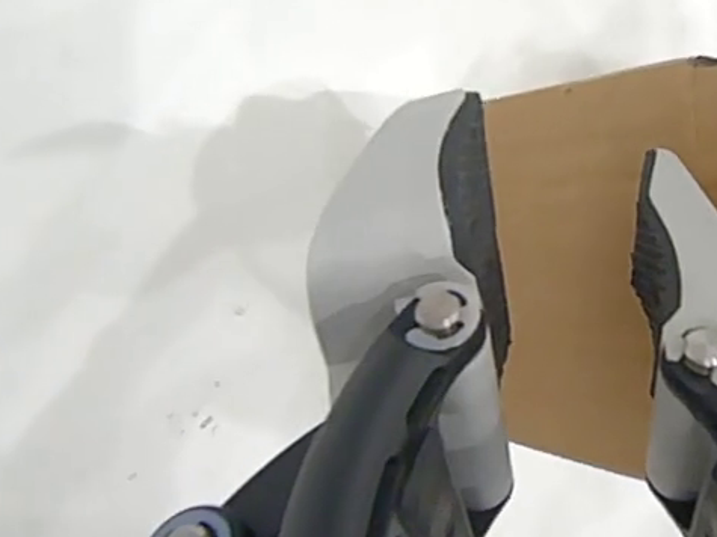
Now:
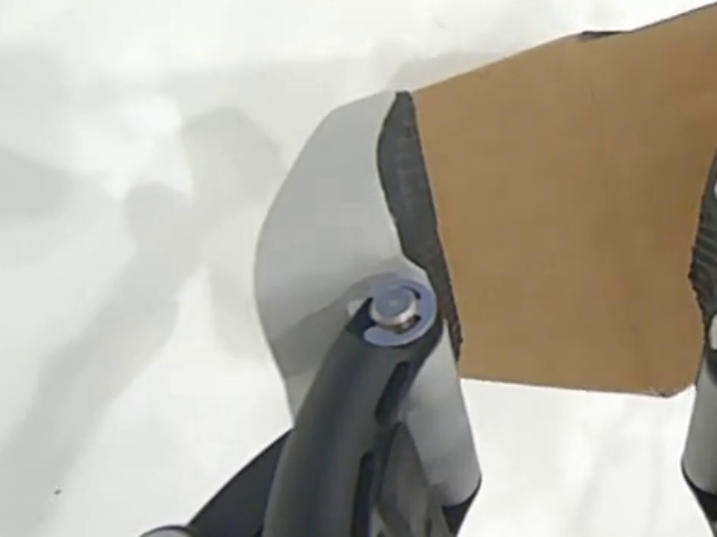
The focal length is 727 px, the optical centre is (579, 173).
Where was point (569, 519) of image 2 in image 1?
[562, 506]
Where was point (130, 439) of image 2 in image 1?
out of view
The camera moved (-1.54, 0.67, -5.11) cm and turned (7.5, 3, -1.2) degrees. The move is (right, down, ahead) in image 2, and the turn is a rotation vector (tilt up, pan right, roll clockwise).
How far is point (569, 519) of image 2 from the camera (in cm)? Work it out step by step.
Match in image 1: (562, 506)
Lens distortion: small
Without the rotation = (562, 506) rotated by (-7.5, -3, 1.2) degrees = (513, 630)
Parallax in y = 630 - 519 = 111 px
Pixels from centre = 630 - 173 = 457 px
Depth = (focal length * move down - pixels from centre * move ahead) / parallax = (727 * 0.67 - 457 * (-5.11)) / 111 = (487.09 - (-2335.27)) / 111 = 2822.36 / 111 = 25.4 cm
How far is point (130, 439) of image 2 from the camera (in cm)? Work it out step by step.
Match in image 1: out of view, so can't triangulate
Depth by eye: about 15.3 cm
